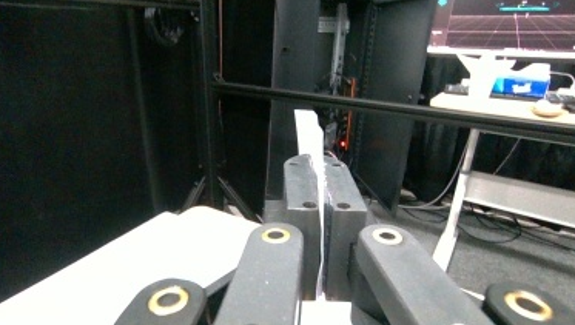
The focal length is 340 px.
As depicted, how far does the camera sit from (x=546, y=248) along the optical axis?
1.614 meters

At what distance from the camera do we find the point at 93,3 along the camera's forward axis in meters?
0.957

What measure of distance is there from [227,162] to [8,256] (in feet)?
2.792

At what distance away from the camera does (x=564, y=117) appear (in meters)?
0.917

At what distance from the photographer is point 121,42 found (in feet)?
3.580

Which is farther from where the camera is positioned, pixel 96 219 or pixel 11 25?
pixel 96 219

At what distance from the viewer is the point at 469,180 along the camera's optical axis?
1494 mm

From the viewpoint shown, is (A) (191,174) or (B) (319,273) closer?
(B) (319,273)

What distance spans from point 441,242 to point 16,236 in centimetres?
160.8

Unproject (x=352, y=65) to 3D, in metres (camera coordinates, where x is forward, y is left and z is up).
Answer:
(1.867, -0.357, 0.535)

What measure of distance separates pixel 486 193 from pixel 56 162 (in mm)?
1662

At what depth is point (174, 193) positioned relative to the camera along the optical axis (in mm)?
1438

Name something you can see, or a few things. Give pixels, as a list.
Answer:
- thin white sheet [312,151]

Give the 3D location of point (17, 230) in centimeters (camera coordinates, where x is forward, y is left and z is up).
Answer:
(94.1, 77.6, -19.5)

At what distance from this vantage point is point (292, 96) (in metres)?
1.162

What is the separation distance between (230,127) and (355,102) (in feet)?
2.044

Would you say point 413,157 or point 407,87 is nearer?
point 407,87

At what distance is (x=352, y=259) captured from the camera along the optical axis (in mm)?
78
